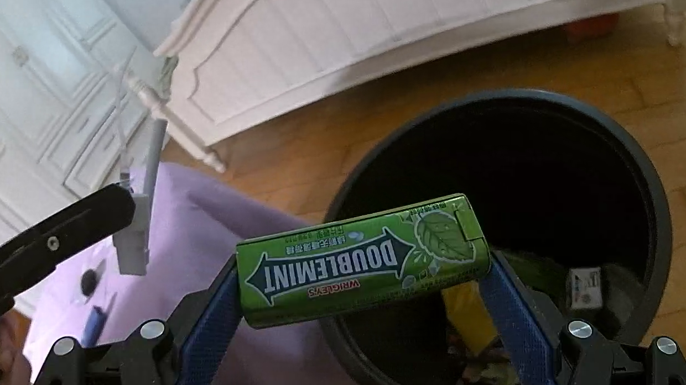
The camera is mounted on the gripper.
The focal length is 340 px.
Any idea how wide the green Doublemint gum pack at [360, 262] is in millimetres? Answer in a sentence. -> The estimated width of the green Doublemint gum pack at [360, 262] is 29 millimetres.
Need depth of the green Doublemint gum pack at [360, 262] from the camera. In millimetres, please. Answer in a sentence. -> The distance between the lens and the green Doublemint gum pack at [360, 262] is 103 millimetres.
